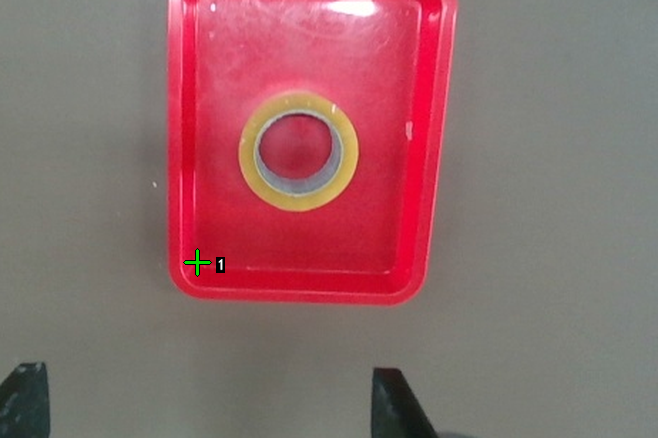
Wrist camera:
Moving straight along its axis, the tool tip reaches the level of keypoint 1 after forty-two centimetres.
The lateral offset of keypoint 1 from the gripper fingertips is four centimetres to the left.
